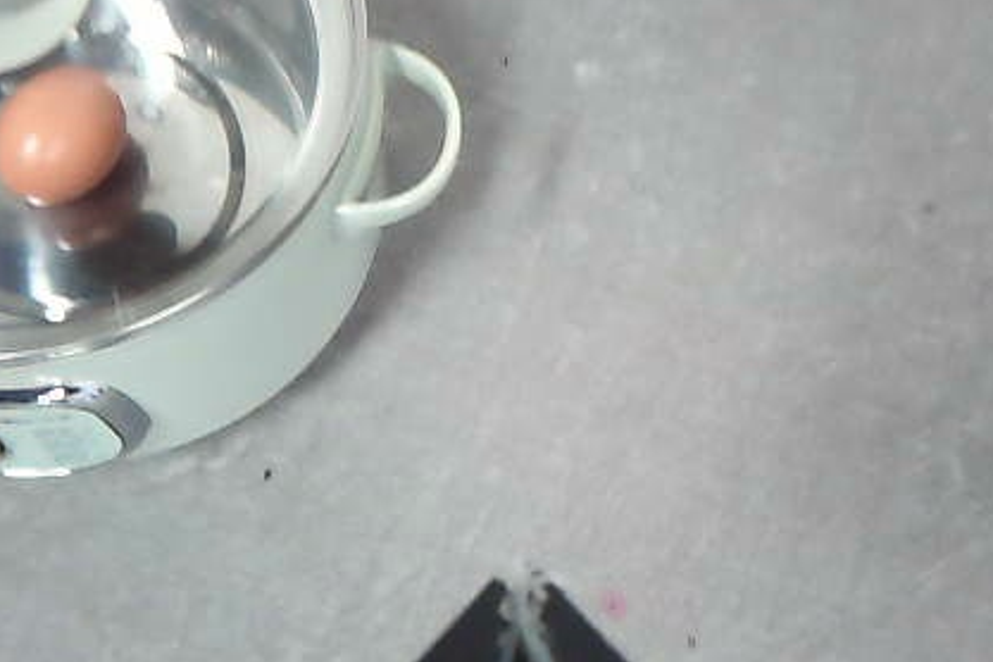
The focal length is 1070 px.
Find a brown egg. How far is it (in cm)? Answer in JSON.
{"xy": [60, 132], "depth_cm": 39.9}
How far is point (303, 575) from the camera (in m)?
0.45
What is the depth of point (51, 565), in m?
0.43
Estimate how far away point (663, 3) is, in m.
0.55
